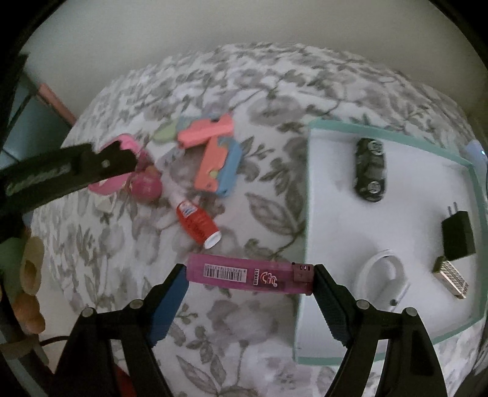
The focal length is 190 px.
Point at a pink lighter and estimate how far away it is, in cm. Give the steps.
Pixel: (250, 275)
Edge pixels: (248, 290), (251, 259)
Size in pixels = sqrt((251 - 248)**2 + (290 - 259)**2) = 31 px
Physical size ~ 1.8 cm
Depth = focal length * physical size / size in pixels = 190 * 1.8 / 31 = 11.0 cm
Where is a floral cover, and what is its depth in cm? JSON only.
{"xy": [244, 351], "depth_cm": 14.5}
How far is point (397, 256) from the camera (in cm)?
12.5
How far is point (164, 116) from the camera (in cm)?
27.0
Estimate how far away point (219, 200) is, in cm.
19.9
